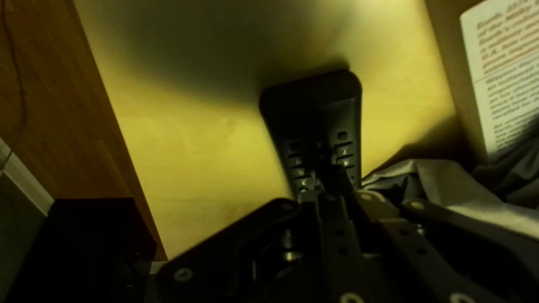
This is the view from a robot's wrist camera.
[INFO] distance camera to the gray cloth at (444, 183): 0.193 m
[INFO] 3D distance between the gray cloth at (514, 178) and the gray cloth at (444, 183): 0.035 m
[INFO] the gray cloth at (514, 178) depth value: 0.176 m
